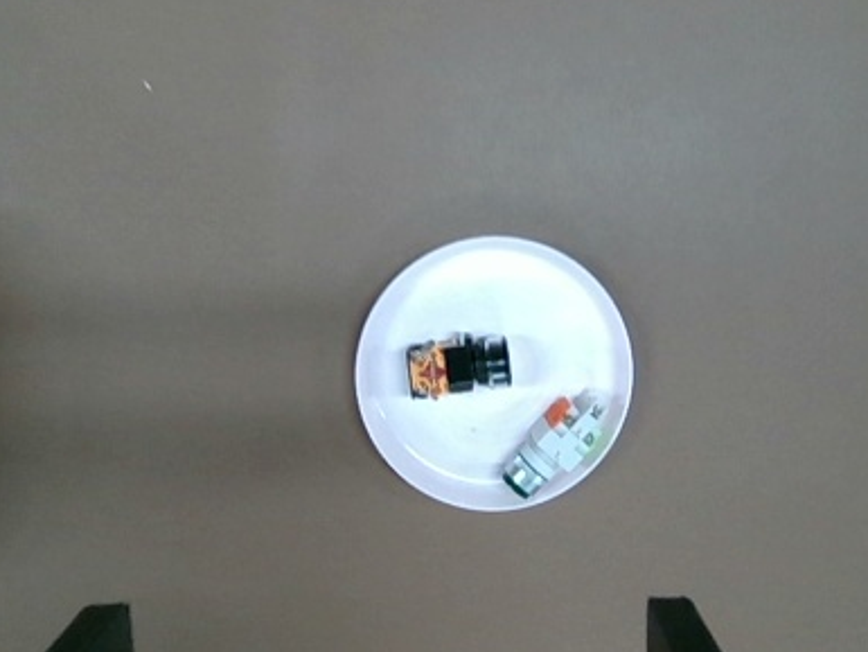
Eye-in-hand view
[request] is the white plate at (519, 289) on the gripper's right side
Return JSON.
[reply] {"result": true}
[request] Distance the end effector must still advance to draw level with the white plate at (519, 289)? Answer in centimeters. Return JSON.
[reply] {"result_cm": 42.8}
